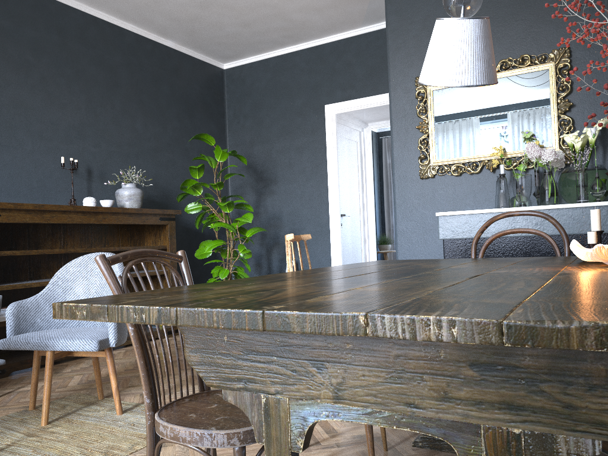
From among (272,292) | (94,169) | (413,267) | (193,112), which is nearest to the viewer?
(272,292)

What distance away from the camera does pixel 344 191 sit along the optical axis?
5.91 metres

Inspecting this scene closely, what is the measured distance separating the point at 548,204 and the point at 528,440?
9.23 feet

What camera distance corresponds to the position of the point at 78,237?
4.47m

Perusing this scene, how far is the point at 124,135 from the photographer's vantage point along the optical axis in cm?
501

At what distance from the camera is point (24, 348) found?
2553mm

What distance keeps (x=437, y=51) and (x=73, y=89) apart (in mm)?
4481

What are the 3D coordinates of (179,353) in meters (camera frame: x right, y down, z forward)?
(-0.96, 0.91, 4.07)

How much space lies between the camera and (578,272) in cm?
119

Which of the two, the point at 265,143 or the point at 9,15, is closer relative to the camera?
the point at 9,15

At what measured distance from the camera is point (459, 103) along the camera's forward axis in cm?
381

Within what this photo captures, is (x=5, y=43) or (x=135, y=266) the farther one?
(x=5, y=43)

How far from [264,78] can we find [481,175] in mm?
3194

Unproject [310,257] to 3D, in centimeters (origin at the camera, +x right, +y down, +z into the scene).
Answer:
(7, 23, 578)

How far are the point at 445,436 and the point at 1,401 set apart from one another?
2949 millimetres

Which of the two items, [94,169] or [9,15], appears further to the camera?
[94,169]

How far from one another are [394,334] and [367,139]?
595cm

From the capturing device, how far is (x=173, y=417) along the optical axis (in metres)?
1.30

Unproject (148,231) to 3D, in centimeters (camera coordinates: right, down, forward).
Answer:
(-150, -5, 508)

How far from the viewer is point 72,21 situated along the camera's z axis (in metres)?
4.57

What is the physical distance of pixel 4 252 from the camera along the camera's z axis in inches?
141

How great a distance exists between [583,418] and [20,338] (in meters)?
2.60

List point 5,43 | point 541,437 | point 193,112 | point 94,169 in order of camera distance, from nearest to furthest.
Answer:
1. point 541,437
2. point 5,43
3. point 94,169
4. point 193,112
